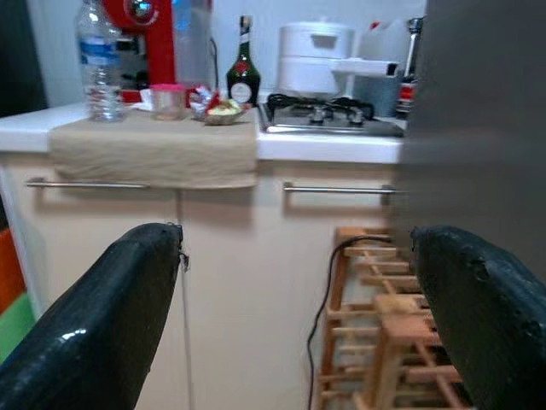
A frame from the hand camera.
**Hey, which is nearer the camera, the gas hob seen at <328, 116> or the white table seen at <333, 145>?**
the white table

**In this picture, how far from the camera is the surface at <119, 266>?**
69 millimeters

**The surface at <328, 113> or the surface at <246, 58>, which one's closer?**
the surface at <328, 113>

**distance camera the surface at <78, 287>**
64 millimeters

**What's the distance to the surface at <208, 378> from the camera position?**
789 millimeters

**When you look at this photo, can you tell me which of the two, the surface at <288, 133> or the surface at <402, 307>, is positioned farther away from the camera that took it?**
the surface at <288, 133>

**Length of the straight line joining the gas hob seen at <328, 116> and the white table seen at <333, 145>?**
142 millimeters

